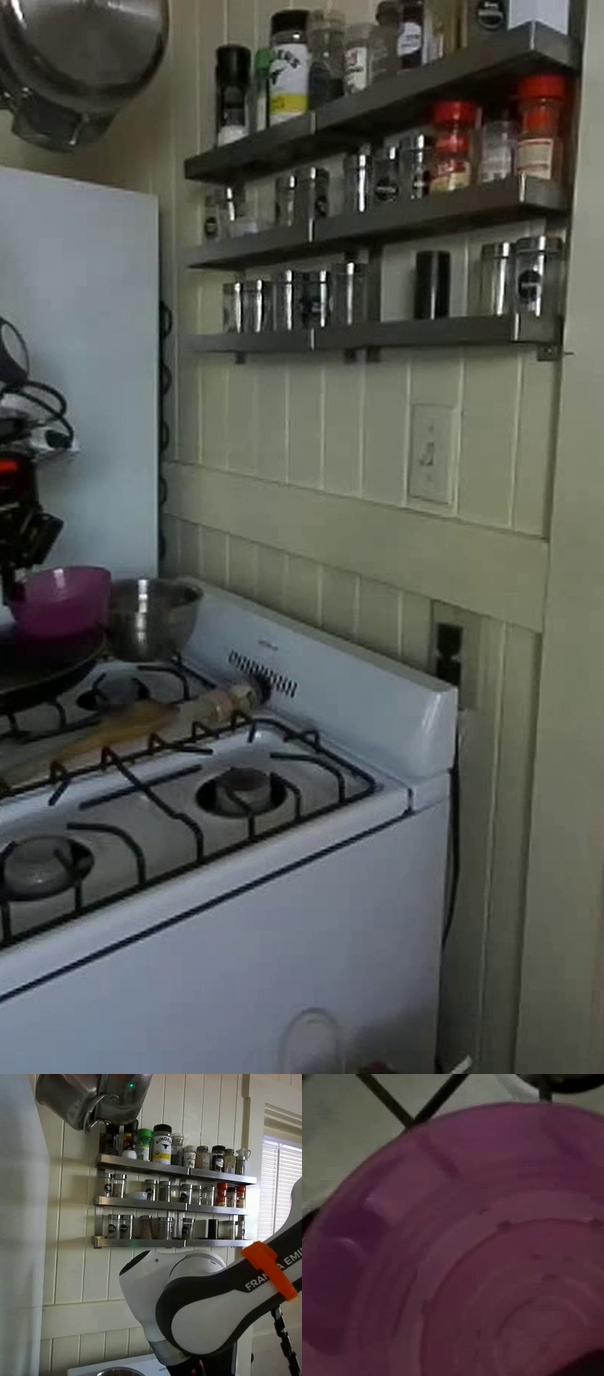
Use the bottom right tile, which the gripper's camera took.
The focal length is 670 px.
[INFO] the purple bowl @ (516, 1284) depth (from camera): 0.19 m
[INFO] the point at (325, 1177) depth (from camera): 0.47 m
[INFO] the point at (455, 1247) depth (from camera): 0.19 m
[INFO] the point at (497, 1098) depth (from camera): 0.43 m
[INFO] the point at (559, 1191) depth (from camera): 0.18 m
[INFO] the point at (397, 1242) depth (from camera): 0.19 m
[INFO] camera-to-point at (432, 1328) distance: 0.19 m
